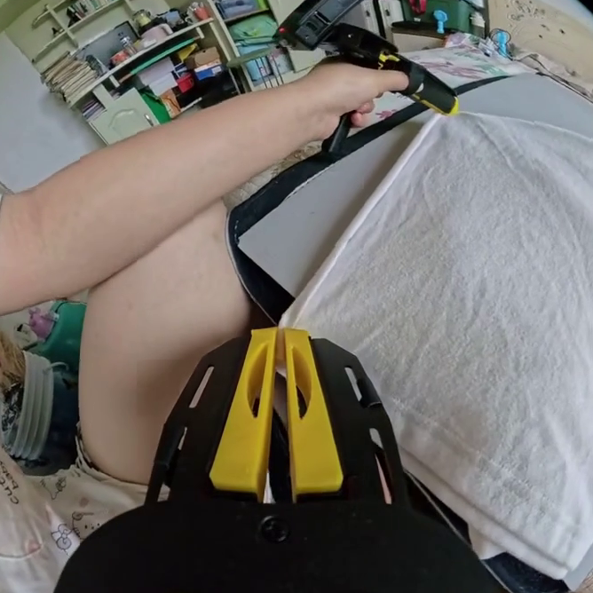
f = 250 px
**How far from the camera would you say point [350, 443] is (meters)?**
0.064

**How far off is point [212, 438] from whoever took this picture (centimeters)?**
6.2

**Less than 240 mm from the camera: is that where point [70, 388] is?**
No.

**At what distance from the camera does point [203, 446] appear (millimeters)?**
60

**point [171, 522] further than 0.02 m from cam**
Yes.

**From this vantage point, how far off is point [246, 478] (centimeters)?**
5.3

